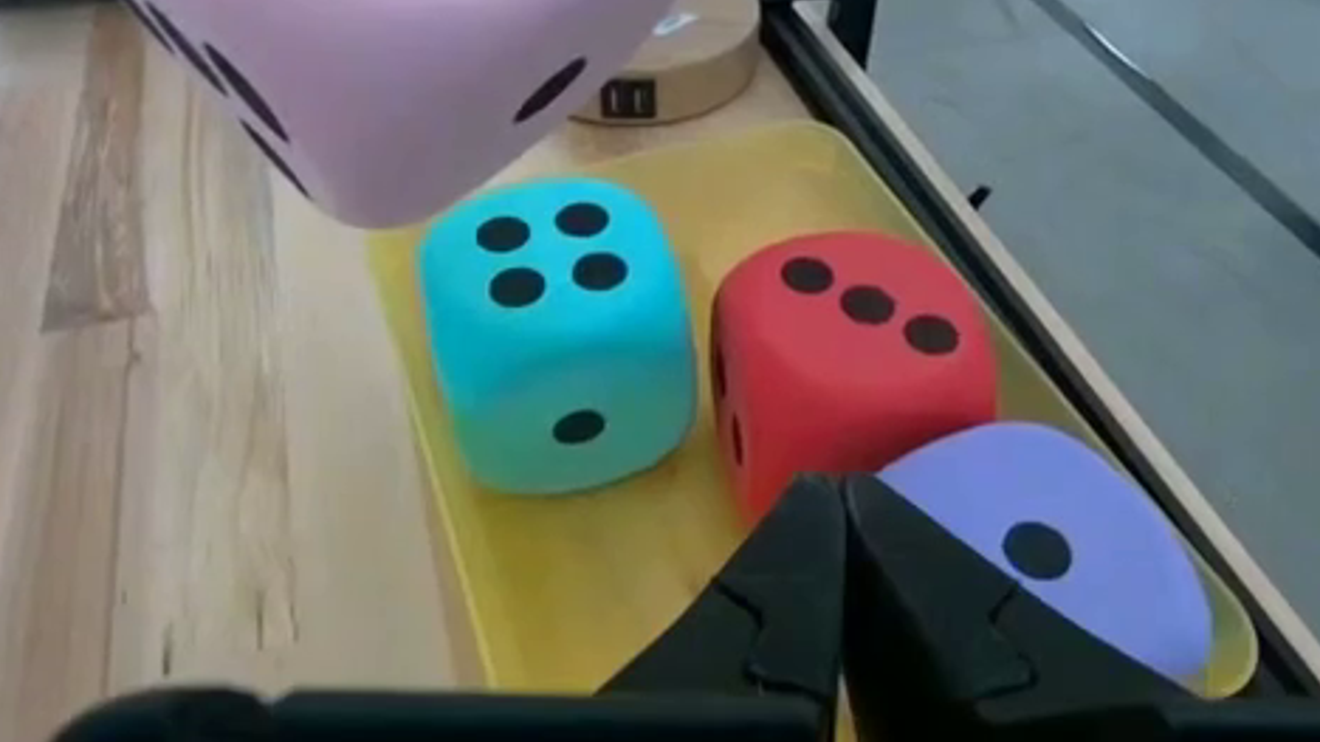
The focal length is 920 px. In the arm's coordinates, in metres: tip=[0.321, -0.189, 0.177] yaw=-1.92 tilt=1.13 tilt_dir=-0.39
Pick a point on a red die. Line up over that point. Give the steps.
Red die: at (850, 345)
Where the gripper would land: below the picture
Gap right in the picture: about 0.027 m
Gap up in the picture: about 0.128 m
Picture right, in the arm's axes = (cos(yaw), sin(yaw)) = (cos(-1.92), sin(-1.92)) = (-0.342, -0.940)
Picture up, in the arm's axes = (-sin(yaw), cos(yaw)) = (0.940, -0.342)
Move = gap right * picture right + gap up * picture up = 0.027 * (-0.342, -0.940) + 0.128 * (0.940, -0.342) = (0.111, -0.069) m
New position = tip + move = (0.321, -0.189) + (0.111, -0.069) = (0.432, -0.258) m
Length of the move = sqrt(0.111^2 + (-0.069)^2) = 0.131 m
Lined up before the move (within 0.02 m)? 0.131 >= 0.02, so no
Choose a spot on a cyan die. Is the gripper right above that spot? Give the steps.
Cyan die: at (551, 263)
Where the gripper would land: below the picture
Gap right in the picture: about -0.066 m
Gap up in the picture: about 0.157 m
Picture right, in the arm's axes = (cos(yaw), sin(yaw)) = (cos(-1.92), sin(-1.92)) = (-0.342, -0.940)
Picture up, in the arm's axes = (-sin(yaw), cos(yaw)) = (0.940, -0.342)
Move = gap right * picture right + gap up * picture up = -0.066 * (-0.342, -0.940) + 0.157 * (0.940, -0.342) = (0.170, 0.008) m
New position = tip + move = (0.321, -0.189) + (0.170, 0.008) = (0.491, -0.181) m
Length of the move = sqrt(0.170^2 + 0.008^2) = 0.170 m
Lined up (within 0.02 m)? 0.170 >= 0.02, so no
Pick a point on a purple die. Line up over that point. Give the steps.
Purple die: at (1013, 486)
Where the gripper would land: below the picture
Gap right in the picture: about 0.067 m
Gap up in the picture: about 0.080 m
Picture right, in the arm's axes = (cos(yaw), sin(yaw)) = (cos(-1.92), sin(-1.92)) = (-0.342, -0.940)
Picture up, in the arm's axes = (-sin(yaw), cos(yaw)) = (0.940, -0.342)
Move = gap right * picture right + gap up * picture up = 0.067 * (-0.342, -0.940) + 0.080 * (0.940, -0.342) = (0.052, -0.090) m
New position = tip + move = (0.321, -0.189) + (0.052, -0.090) = (0.373, -0.279) m
Length of the move = sqrt(0.052^2 + (-0.090)^2) = 0.104 m
Lined up before the move (within 0.02 m)? 0.104 >= 0.02, so no
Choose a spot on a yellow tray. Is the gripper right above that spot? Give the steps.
Yellow tray: at (593, 562)
Where the gripper would land: below the picture
Gap right in the picture: about -0.051 m
Gap up in the picture: about 0.101 m
Picture right, in the arm's axes = (cos(yaw), sin(yaw)) = (cos(-1.92), sin(-1.92)) = (-0.342, -0.940)
Picture up, in the arm's axes = (-sin(yaw), cos(yaw)) = (0.940, -0.342)
Move = gap right * picture right + gap up * picture up = -0.051 * (-0.342, -0.940) + 0.101 * (0.940, -0.342) = (0.112, 0.013) m
New position = tip + move = (0.321, -0.189) + (0.112, 0.013) = (0.433, -0.176) m
Length of the move = sqrt(0.112^2 + 0.013^2) = 0.113 m
Lined up (within 0.02 m)? 0.113 >= 0.02, so no
